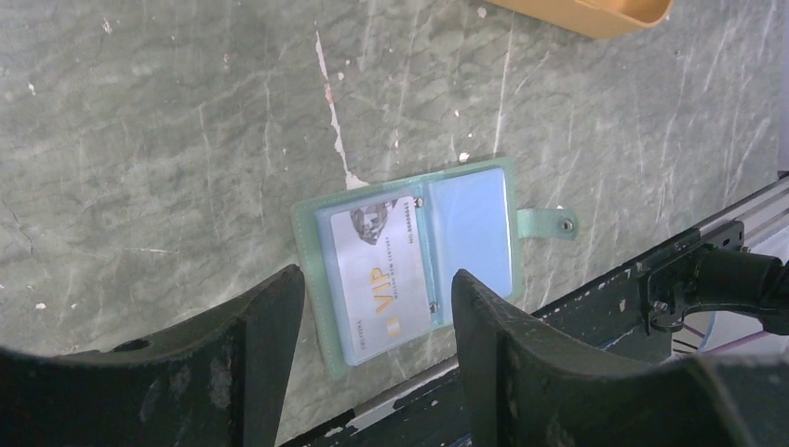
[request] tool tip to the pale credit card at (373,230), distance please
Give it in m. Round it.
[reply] about 0.08 m
